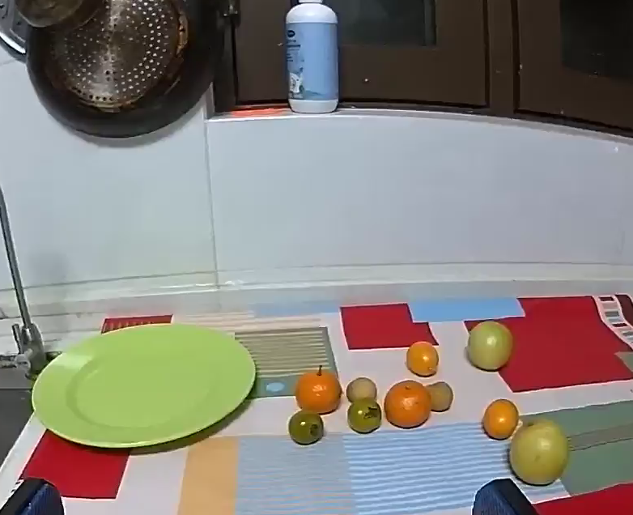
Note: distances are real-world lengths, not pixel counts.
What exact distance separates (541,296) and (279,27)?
0.49 metres

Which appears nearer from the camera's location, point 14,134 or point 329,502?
point 329,502

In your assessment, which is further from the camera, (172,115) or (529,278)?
(529,278)

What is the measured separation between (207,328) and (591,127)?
622 mm

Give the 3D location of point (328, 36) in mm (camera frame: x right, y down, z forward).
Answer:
(18, -259, 541)

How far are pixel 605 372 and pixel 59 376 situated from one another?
595mm

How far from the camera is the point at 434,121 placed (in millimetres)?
578

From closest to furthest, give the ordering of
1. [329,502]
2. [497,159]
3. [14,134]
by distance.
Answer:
1. [329,502]
2. [14,134]
3. [497,159]

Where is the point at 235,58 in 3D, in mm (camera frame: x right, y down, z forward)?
(-97, -257, 597)

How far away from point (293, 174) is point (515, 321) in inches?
12.84

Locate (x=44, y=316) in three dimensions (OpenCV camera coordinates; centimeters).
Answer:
(-35.5, 6.7, 57.8)

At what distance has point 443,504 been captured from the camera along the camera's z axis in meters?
0.32

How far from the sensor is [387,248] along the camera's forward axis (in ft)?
2.04

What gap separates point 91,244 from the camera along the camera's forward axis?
57.6 cm

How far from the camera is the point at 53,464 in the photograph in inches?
13.13

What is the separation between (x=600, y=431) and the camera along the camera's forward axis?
1.274 ft

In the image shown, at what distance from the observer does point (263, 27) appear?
58.4 centimetres

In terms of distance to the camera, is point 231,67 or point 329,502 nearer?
point 329,502

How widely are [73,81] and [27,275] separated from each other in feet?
0.88

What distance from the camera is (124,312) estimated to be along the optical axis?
0.59 m

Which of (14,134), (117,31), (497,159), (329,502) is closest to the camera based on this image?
(329,502)

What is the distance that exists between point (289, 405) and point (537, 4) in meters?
0.64

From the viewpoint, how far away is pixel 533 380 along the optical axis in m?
0.48
